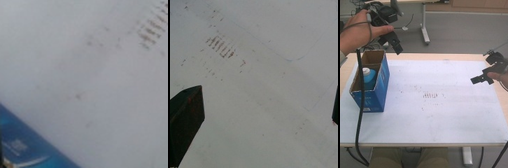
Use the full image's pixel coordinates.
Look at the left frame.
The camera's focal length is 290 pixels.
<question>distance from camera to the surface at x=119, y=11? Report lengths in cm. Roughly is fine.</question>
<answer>45cm</answer>
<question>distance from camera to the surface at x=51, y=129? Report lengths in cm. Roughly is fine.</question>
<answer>44cm</answer>
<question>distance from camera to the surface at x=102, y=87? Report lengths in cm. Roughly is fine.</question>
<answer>44cm</answer>
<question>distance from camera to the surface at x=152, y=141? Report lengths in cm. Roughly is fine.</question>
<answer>43cm</answer>
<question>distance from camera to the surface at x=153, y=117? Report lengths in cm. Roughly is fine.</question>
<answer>43cm</answer>
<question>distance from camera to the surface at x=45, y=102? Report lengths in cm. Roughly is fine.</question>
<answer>45cm</answer>
